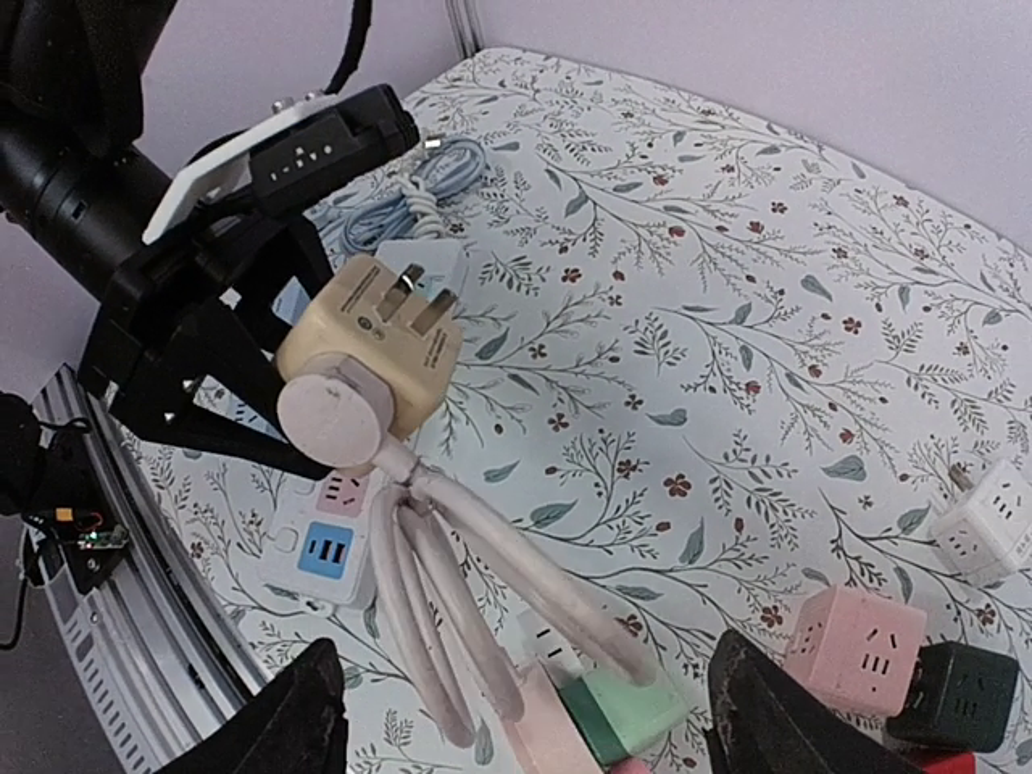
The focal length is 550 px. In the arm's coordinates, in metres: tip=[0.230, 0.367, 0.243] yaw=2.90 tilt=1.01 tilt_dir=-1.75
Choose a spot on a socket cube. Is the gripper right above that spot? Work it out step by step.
Socket cube: at (944, 710)
Where the gripper would land: (568, 689)
Error right in the picture ≈ 0.199 m
Error up in the picture ≈ -0.049 m
Picture right, in the arm's axes = (cos(yaw), sin(yaw)) = (cos(2.90), sin(2.90)) = (-0.971, 0.239)
Picture up, in the arm's axes = (-sin(yaw), cos(yaw)) = (-0.239, -0.971)
Move = error right * picture right + error up * picture up = 0.199 * (-0.971, 0.239) + (-0.049) * (-0.239, -0.971) = (-0.182, 0.095) m
New position = tip + move = (0.230, 0.367) + (-0.182, 0.095) = (0.048, 0.462) m
Length of the move = sqrt((-0.182)^2 + 0.095^2) = 0.205 m
Lined up (within 0.02 m)? 0.205 >= 0.02, so no
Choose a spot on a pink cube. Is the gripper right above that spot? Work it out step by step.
Pink cube: at (855, 645)
Where the gripper would land: (568, 689)
Error right in the picture ≈ 0.149 m
Error up in the picture ≈ 0.000 m
Picture right, in the arm's axes = (cos(yaw), sin(yaw)) = (cos(2.90), sin(2.90)) = (-0.971, 0.239)
Picture up, in the arm's axes = (-sin(yaw), cos(yaw)) = (-0.239, -0.971)
Move = error right * picture right + error up * picture up = 0.149 * (-0.971, 0.239) + 0.000 * (-0.239, -0.971) = (-0.145, 0.036) m
New position = tip + move = (0.230, 0.367) + (-0.145, 0.036) = (0.085, 0.403) m
Length of the move = sqrt((-0.145)^2 + 0.036^2) = 0.149 m
Lined up (within 0.02 m)? 0.149 >= 0.02, so no
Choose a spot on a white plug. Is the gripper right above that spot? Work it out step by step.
White plug: at (984, 539)
Where the gripper would land: (568, 689)
Error right in the picture ≈ 0.257 m
Error up in the picture ≈ 0.040 m
Picture right, in the arm's axes = (cos(yaw), sin(yaw)) = (cos(2.90), sin(2.90)) = (-0.971, 0.239)
Picture up, in the arm's axes = (-sin(yaw), cos(yaw)) = (-0.239, -0.971)
Move = error right * picture right + error up * picture up = 0.257 * (-0.971, 0.239) + 0.040 * (-0.239, -0.971) = (-0.259, 0.023) m
New position = tip + move = (0.230, 0.367) + (-0.259, 0.023) = (-0.029, 0.390) m
Length of the move = sqrt((-0.259)^2 + 0.023^2) = 0.260 m
Lined up (within 0.02 m)? 0.260 >= 0.02, so no
